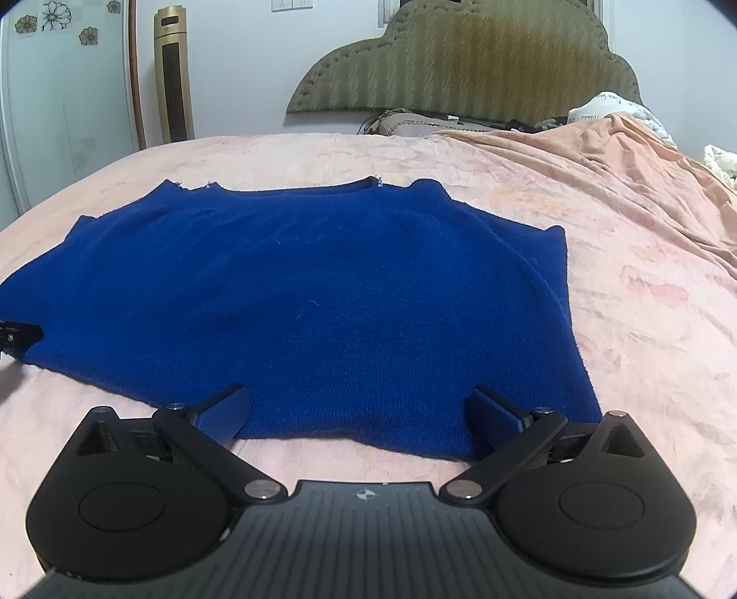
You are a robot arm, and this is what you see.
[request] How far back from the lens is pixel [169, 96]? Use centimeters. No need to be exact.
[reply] about 95 cm
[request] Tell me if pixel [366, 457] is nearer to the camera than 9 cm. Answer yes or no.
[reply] no
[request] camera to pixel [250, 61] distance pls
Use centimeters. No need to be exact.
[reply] about 110 cm
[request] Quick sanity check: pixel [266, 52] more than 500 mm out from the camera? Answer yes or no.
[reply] yes
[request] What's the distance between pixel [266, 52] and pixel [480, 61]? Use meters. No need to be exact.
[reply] about 0.90 m
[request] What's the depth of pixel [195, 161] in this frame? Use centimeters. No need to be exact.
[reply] about 50 cm
